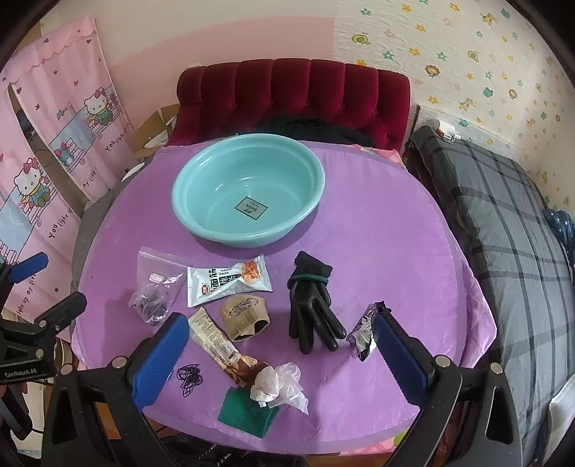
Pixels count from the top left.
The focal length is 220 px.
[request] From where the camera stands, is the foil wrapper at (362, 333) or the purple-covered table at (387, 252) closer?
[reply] The foil wrapper.
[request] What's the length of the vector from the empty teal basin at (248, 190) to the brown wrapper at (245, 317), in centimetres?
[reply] 27.7 cm.
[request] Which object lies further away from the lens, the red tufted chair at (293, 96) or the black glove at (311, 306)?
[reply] The red tufted chair.
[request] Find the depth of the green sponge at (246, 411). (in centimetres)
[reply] 23.3 cm.
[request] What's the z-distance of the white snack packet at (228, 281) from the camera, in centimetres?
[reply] 34.4 cm.
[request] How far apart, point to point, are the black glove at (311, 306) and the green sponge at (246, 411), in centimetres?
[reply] 18.3 cm.
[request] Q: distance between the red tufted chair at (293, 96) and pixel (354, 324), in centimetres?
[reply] 104.4 cm.
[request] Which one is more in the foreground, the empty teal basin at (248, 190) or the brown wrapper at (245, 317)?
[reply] The brown wrapper.
